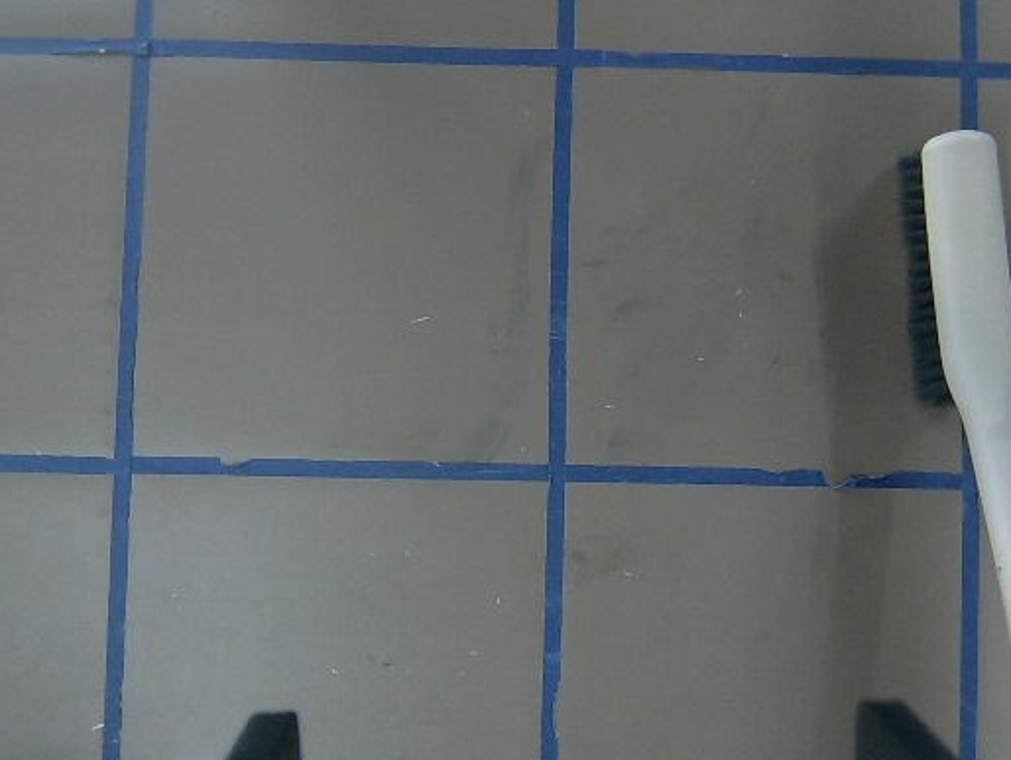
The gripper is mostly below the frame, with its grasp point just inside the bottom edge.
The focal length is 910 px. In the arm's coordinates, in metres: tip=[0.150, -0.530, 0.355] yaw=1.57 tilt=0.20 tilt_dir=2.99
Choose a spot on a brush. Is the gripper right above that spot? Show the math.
Brush: pixel (952, 190)
Where the gripper would land: (513, 562)
Gap right in the picture: about 0.229 m
Gap up in the picture: about 0.189 m
Picture right, in the arm's axes = (cos(yaw), sin(yaw)) = (cos(1.57), sin(1.57)) = (0.001, 1.000)
Picture up, in the arm's axes = (-sin(yaw), cos(yaw)) = (-1.000, 0.001)
Move = gap right * picture right + gap up * picture up = 0.229 * (0.001, 1.000) + 0.189 * (-1.000, 0.001) = (-0.189, 0.229) m
Goal = tip + move = (0.150, -0.530) + (-0.189, 0.229) = (-0.039, -0.301) m
Distance to move = sqrt((-0.189)^2 + 0.229^2) = 0.297 m
Lined up (within 0.02 m)? 0.297 >= 0.02, so no
